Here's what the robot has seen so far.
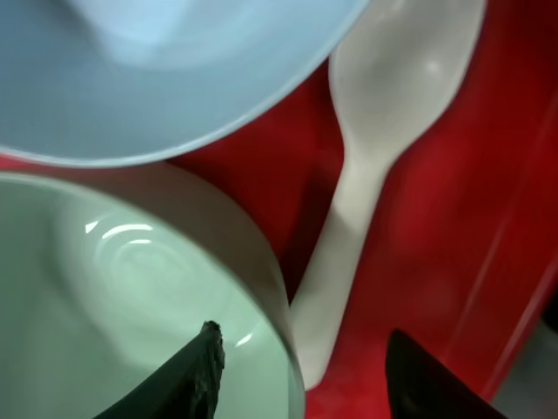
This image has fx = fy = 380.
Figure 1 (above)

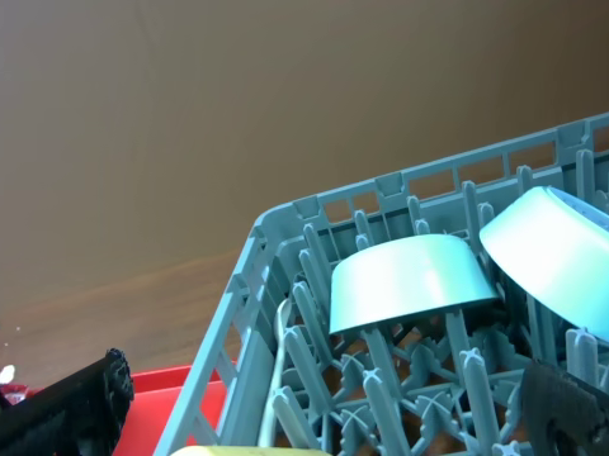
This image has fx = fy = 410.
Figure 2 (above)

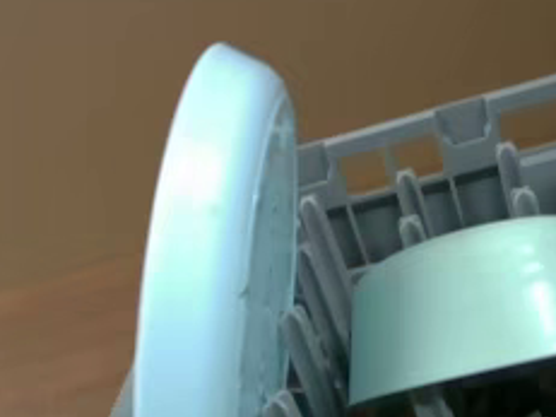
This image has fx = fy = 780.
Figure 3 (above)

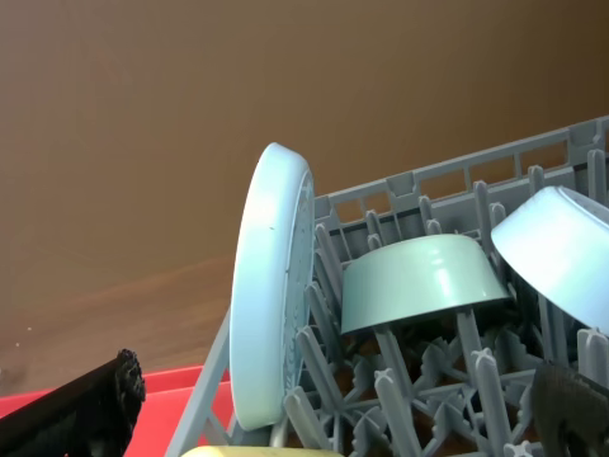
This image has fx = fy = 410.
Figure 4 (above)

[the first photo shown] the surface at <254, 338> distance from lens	0.14 m
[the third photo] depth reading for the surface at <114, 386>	0.50 m
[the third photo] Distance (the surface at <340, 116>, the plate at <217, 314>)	0.42 m
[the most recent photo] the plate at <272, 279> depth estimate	0.21 m
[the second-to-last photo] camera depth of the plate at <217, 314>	0.21 m
